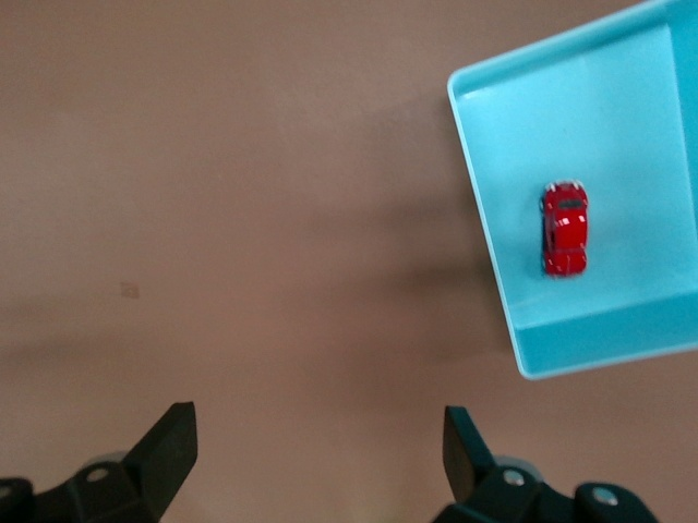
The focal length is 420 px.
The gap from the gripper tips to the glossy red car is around 40 cm.
